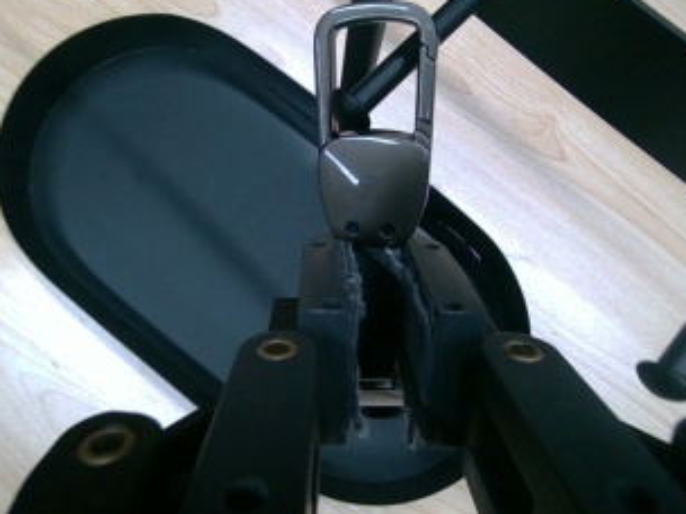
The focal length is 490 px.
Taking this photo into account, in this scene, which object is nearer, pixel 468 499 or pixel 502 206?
pixel 468 499

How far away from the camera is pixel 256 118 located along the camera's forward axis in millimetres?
273

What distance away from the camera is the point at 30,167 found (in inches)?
10.32

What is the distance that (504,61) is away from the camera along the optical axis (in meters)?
0.293

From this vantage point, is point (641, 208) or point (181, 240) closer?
point (181, 240)

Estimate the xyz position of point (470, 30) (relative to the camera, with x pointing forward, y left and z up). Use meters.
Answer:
(0.295, -0.076, 0.136)

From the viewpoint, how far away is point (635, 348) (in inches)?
10.86

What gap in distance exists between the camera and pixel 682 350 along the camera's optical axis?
0.078 m

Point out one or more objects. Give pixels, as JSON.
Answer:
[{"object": "rack peg", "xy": [411, 48]}, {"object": "metal key clip", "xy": [373, 156]}]

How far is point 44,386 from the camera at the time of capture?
25.1cm

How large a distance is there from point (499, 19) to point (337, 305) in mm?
66

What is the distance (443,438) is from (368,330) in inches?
0.91

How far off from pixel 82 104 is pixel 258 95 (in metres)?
0.098

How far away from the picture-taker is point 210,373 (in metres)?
0.257

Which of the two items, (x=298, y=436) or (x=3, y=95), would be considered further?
(x=3, y=95)

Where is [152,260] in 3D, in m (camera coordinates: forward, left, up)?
(0.261, 0.103, -0.002)

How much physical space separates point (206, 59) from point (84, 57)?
2.51 inches

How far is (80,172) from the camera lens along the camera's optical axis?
26.4 centimetres
